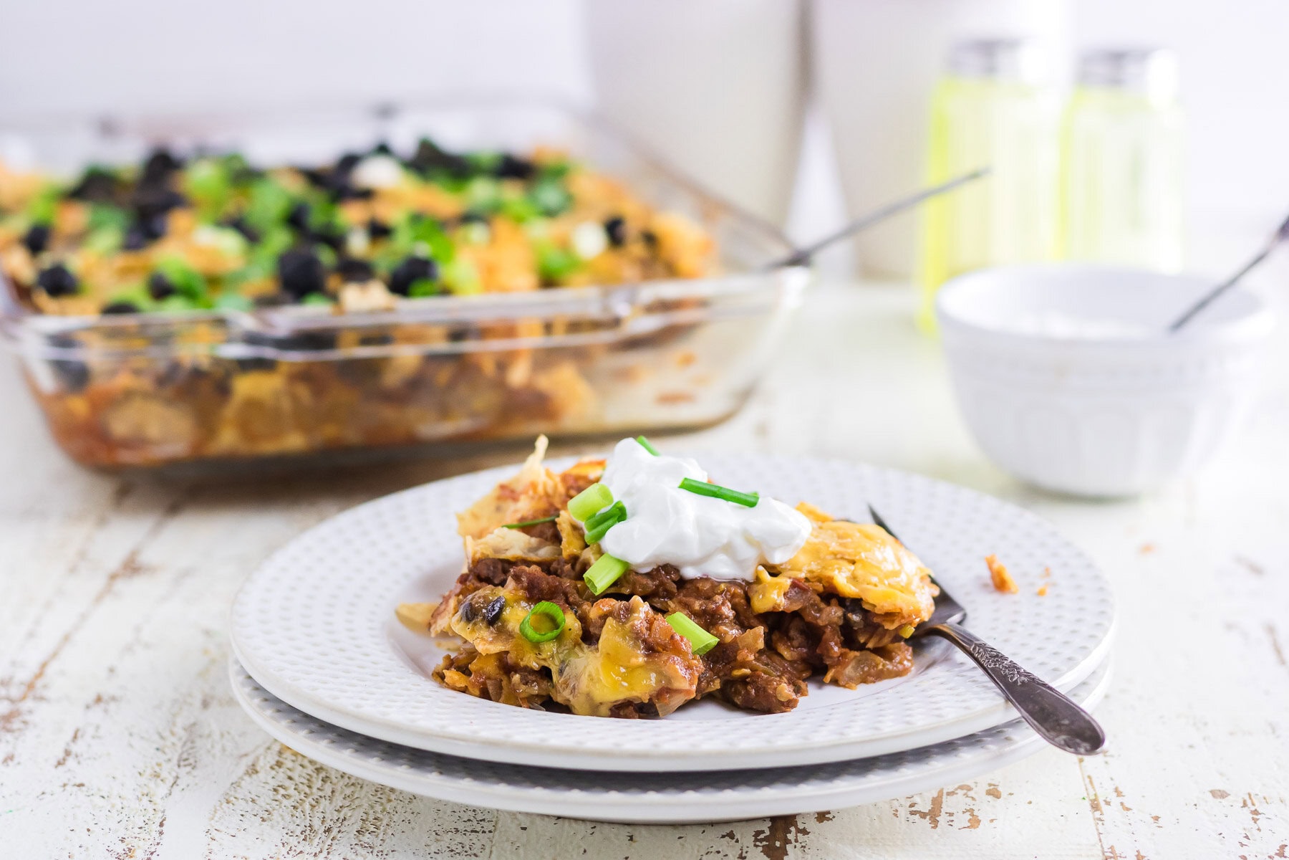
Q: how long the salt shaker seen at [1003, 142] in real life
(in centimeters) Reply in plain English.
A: Roughly 12.7 centimeters.
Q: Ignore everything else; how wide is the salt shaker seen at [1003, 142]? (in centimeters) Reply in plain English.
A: My estimate is 5.6 centimeters.
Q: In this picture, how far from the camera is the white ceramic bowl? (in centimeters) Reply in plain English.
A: Around 66.7 centimeters.
